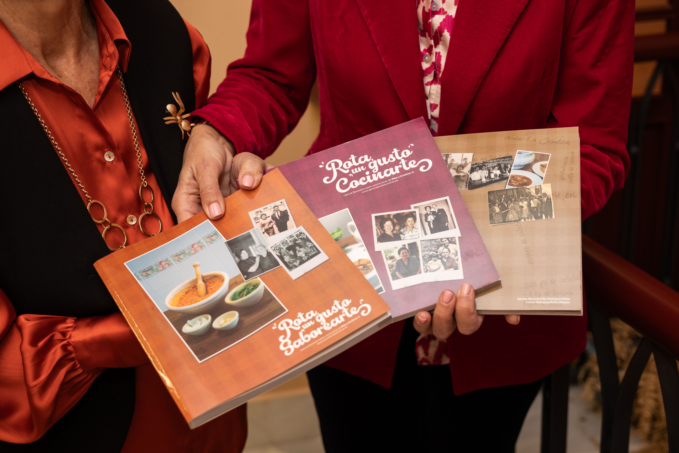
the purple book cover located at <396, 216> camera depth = 597 mm.
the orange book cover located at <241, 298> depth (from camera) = 545 mm.
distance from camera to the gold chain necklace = 606 mm.
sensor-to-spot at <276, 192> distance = 601 mm.
